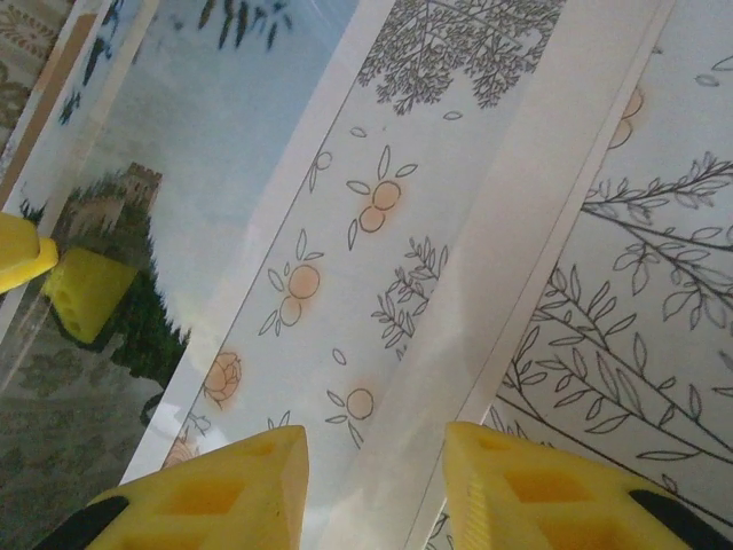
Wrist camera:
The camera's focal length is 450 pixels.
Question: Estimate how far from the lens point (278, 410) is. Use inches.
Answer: Depth: 5.2 inches.

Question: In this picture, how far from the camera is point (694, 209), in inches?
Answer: Somewhere near 3.4 inches.

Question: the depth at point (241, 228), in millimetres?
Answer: Point (241, 228) sits about 164 millimetres away.

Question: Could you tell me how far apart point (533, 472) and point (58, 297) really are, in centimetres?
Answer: It comes to 25.5 centimetres.

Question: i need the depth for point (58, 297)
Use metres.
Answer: Approximately 0.237 metres.

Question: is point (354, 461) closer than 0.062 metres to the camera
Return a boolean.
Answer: false

